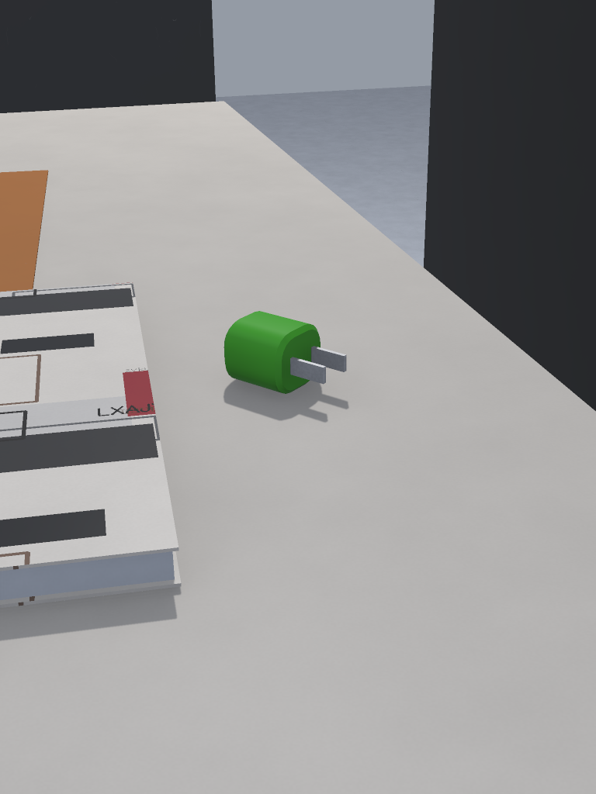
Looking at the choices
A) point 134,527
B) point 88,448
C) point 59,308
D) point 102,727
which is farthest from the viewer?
point 59,308

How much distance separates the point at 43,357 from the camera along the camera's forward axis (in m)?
0.388

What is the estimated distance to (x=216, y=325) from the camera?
0.452m

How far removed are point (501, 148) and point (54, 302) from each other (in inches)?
21.10

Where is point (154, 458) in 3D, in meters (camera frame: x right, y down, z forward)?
(-0.042, 0.018, 0.317)

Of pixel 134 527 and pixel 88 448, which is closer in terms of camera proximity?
pixel 134 527

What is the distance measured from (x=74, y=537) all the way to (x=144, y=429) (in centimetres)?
6.3

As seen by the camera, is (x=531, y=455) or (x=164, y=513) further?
(x=531, y=455)

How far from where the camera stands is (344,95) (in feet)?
16.411

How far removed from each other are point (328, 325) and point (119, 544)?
0.648 ft

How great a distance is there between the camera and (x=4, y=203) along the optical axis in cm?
63.3

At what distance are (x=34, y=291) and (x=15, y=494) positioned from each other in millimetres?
174

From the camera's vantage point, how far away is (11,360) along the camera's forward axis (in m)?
0.386

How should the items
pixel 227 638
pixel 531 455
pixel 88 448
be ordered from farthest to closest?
1. pixel 531 455
2. pixel 88 448
3. pixel 227 638

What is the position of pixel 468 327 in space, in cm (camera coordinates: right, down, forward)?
(7.1, -2.9, 44.7)

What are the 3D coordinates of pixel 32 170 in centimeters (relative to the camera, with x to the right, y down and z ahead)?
(-17.5, -14.9, 70.8)

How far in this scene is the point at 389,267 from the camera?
520 millimetres

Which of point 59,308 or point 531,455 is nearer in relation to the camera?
point 531,455

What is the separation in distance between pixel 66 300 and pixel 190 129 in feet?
1.397

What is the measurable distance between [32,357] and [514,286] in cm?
57.2

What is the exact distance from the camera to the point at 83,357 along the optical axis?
38.8 centimetres

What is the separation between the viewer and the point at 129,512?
0.290 m

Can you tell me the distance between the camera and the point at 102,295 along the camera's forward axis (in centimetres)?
44.9
